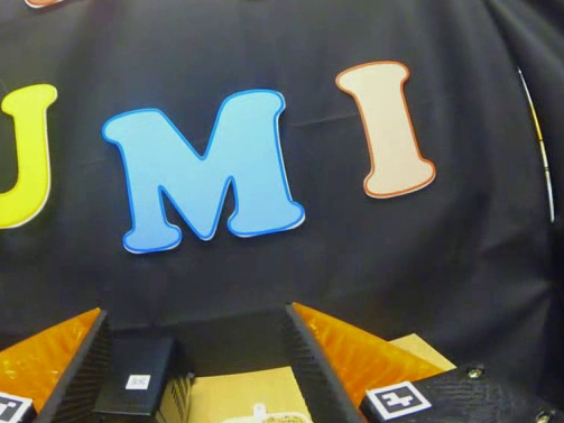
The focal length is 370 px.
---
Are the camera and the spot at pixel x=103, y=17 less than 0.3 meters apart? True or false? false
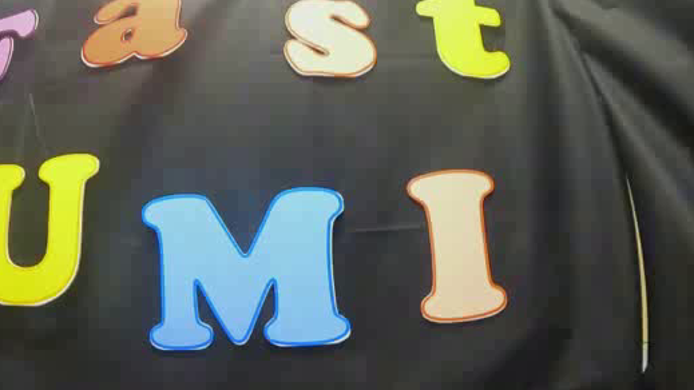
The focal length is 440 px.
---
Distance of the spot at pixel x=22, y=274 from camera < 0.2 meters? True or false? false
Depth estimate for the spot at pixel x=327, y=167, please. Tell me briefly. Close to 0.726 meters.
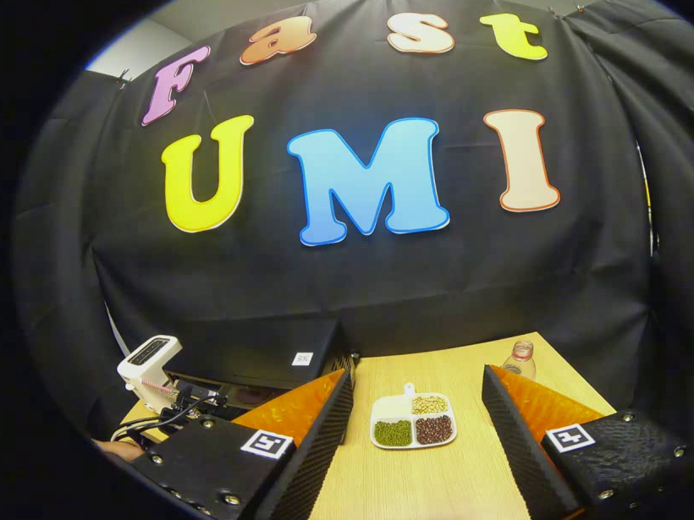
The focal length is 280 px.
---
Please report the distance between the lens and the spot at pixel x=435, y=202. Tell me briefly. That's 0.532 meters.
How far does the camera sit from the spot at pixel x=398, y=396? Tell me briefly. 0.488 meters or so.
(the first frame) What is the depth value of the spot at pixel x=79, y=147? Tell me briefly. 0.561 meters from the camera.
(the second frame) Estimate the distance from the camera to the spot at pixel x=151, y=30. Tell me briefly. I'd estimate 0.772 meters.
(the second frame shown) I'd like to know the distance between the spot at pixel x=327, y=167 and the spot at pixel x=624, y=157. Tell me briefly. They're about 0.611 meters apart.
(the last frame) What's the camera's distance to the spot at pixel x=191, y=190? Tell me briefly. 0.606 meters.
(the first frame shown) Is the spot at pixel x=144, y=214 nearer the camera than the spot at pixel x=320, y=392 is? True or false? false
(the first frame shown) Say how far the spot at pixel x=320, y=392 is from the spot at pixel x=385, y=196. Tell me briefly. About 0.601 meters apart.
